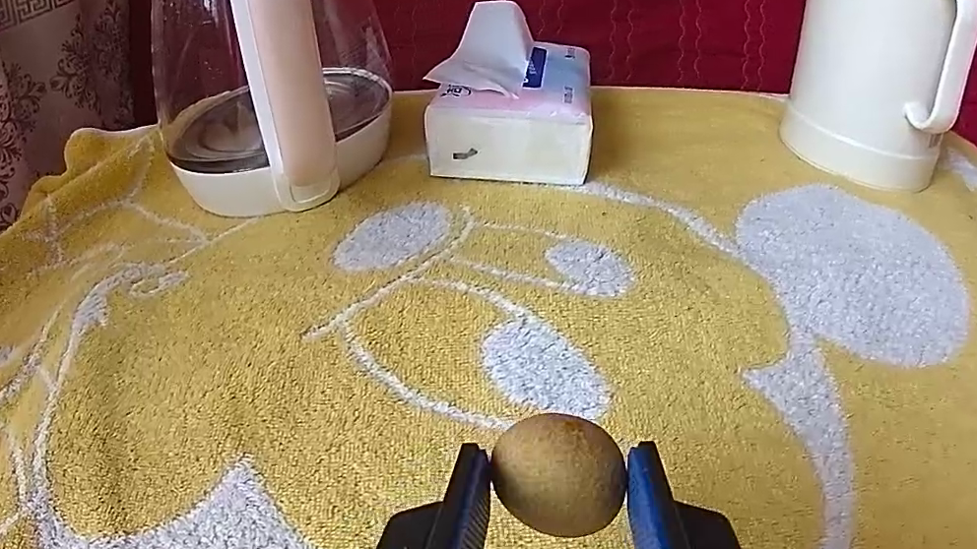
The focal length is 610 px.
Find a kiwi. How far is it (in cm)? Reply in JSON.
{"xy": [559, 474], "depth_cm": 11.6}
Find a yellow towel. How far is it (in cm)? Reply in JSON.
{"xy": [269, 346], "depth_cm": 22.1}
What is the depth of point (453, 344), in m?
0.231
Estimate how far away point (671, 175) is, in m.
0.360
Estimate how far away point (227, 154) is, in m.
0.286
